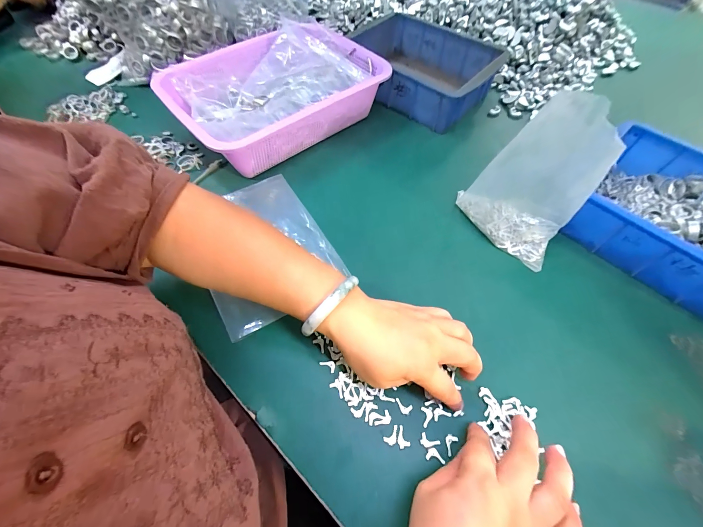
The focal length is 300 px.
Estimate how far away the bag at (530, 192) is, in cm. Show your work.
Opposite edges: (608, 100), (479, 230)
Real size ≈ 20.0 cm
Apparent size = √((608 - 479)² + (230 - 100)²) = 183 px
Distance = focal length × real size / apparent size = 300 × 20.0 / 183 = 32.8 cm
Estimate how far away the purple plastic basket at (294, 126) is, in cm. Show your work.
Opposite edges: (193, 135), (362, 46)
Real size ≈ 29.9 cm
Apparent size = √((362 - 193)² + (135 - 46)²) = 191 px
Distance = focal length × real size / apparent size = 300 × 29.9 / 191 = 47.0 cm
